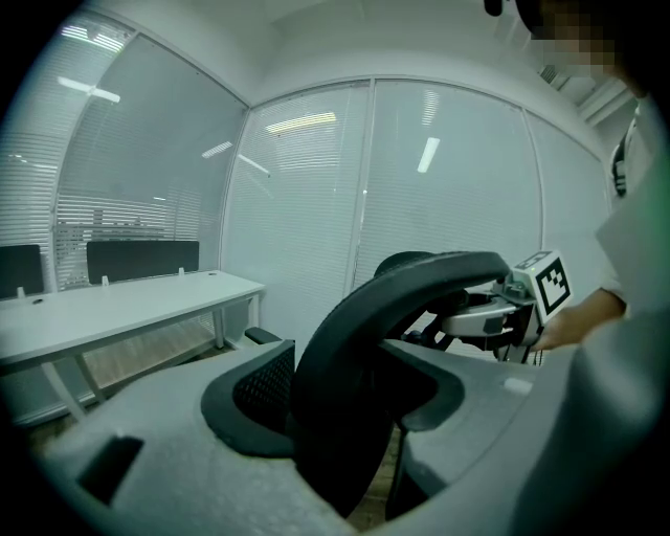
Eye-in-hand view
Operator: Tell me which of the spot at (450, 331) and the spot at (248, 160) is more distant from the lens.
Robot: the spot at (248, 160)
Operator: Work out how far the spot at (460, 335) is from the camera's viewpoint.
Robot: 13.9 centimeters
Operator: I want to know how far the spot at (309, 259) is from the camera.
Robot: 100.0 centimeters
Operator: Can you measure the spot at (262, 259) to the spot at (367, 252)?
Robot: 75.9 centimeters
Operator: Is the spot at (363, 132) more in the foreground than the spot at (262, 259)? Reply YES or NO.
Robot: YES
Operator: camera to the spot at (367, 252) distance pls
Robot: 89.8 centimeters
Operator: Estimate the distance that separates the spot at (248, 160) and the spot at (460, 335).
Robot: 162.7 centimeters
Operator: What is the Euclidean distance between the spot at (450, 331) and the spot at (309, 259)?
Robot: 91.1 centimeters
